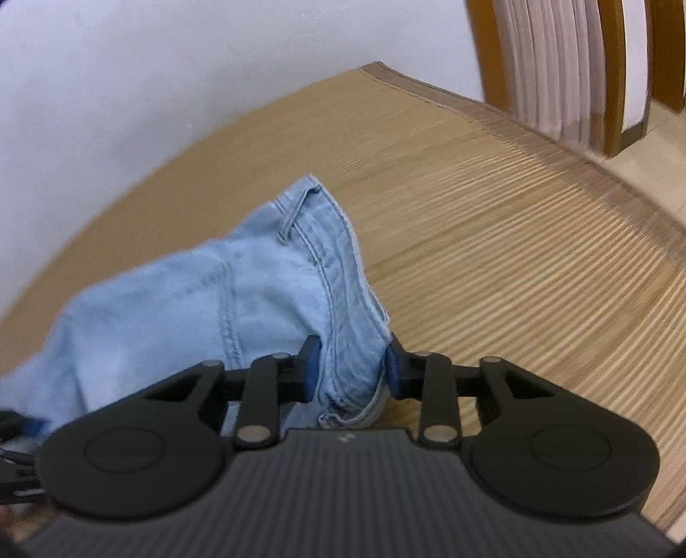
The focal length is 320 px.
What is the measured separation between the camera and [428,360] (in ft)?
0.333

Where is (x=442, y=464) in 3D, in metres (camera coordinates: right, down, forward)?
(0.019, 0.031, 0.048)

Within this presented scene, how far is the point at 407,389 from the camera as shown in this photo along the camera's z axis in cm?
10.1

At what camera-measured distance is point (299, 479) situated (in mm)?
46

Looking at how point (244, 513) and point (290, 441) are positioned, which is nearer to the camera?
point (244, 513)

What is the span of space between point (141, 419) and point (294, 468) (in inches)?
1.46

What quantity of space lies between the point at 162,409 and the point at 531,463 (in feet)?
0.258

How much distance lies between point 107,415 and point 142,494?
2.8cm

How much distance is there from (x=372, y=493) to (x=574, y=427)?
4.7cm

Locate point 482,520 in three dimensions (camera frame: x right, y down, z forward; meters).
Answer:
(0.022, 0.035, 0.035)

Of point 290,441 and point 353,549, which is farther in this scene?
point 290,441

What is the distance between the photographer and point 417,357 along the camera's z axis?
10.9 centimetres

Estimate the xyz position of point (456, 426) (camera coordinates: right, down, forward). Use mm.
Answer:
(26, 30, 61)

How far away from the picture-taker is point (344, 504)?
4.1 centimetres

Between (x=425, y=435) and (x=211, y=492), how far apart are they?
4.4 centimetres

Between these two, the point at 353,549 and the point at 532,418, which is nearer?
the point at 353,549

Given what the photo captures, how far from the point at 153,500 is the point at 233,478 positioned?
0.016m

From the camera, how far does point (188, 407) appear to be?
65 mm

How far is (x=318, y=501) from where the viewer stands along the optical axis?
0.137 feet

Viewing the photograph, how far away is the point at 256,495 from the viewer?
0.042m

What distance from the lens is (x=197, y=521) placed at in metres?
0.036
